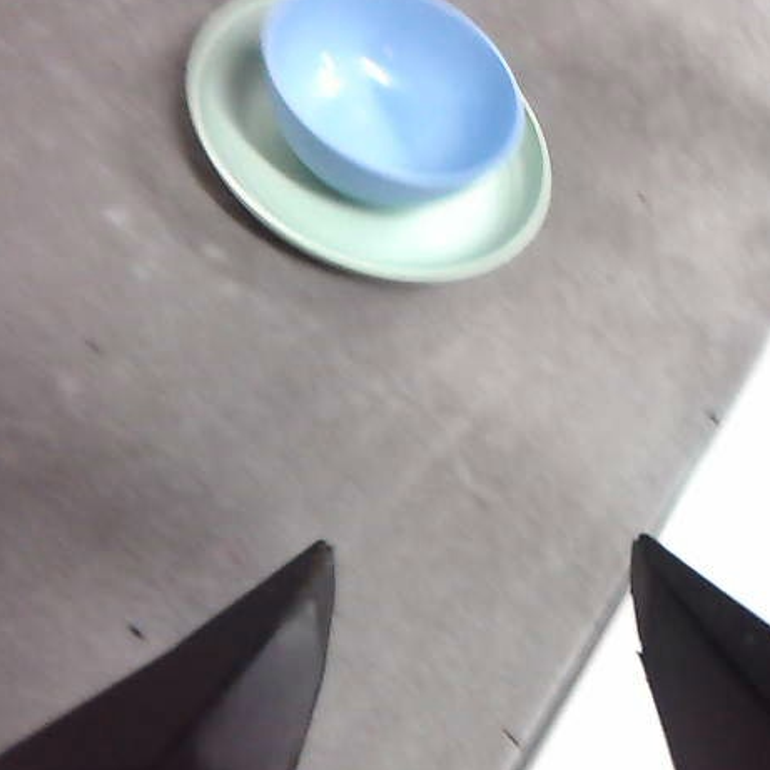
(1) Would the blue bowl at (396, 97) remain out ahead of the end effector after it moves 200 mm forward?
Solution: Yes.
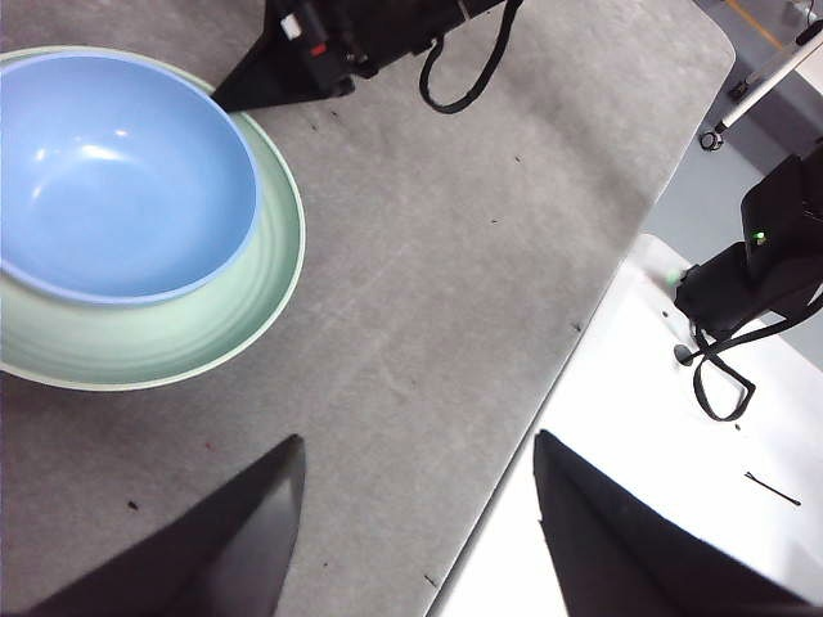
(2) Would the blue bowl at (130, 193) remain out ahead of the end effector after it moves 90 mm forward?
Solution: Yes.
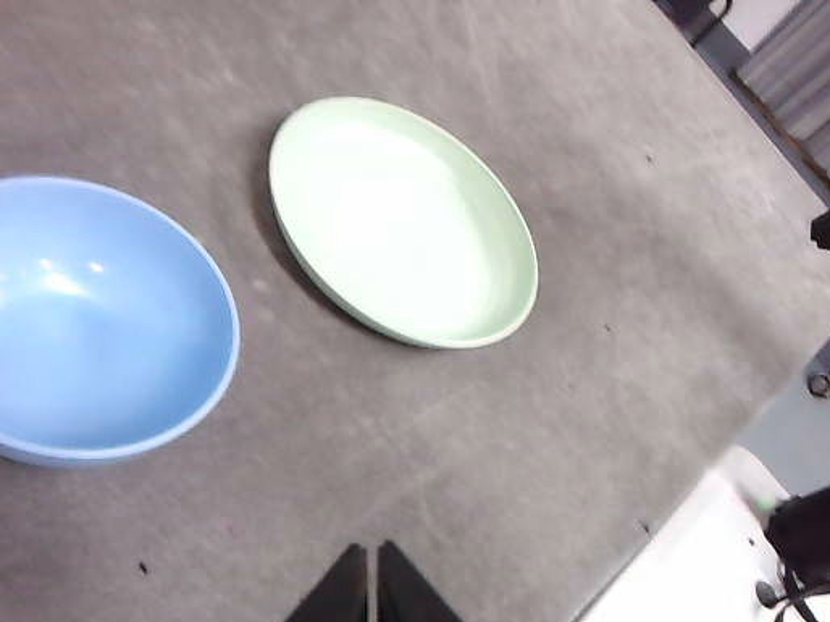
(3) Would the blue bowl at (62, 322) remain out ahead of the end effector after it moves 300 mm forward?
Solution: No.
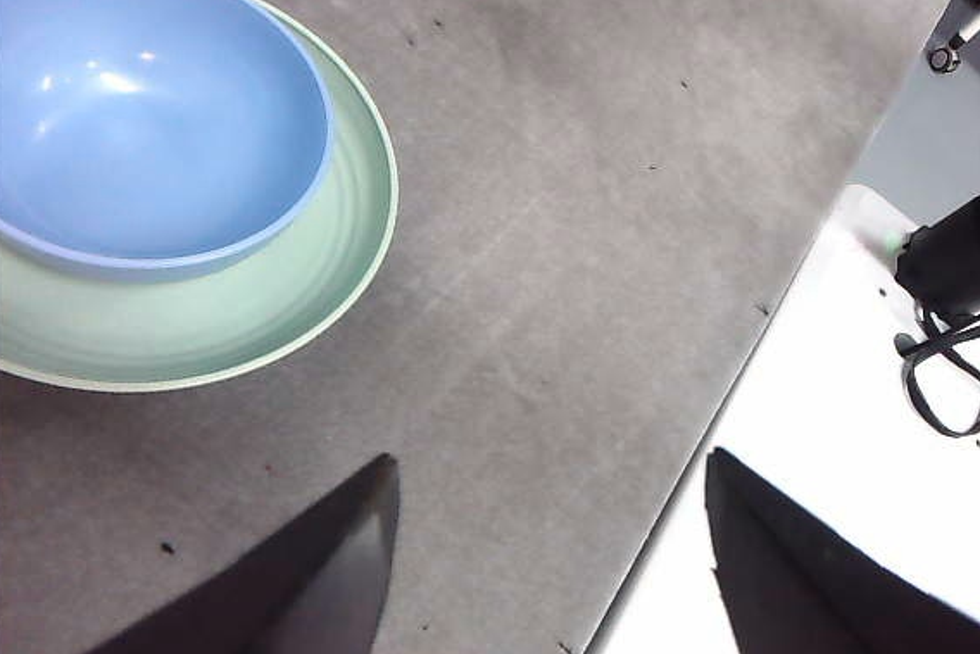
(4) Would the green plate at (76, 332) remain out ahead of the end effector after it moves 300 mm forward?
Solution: No.
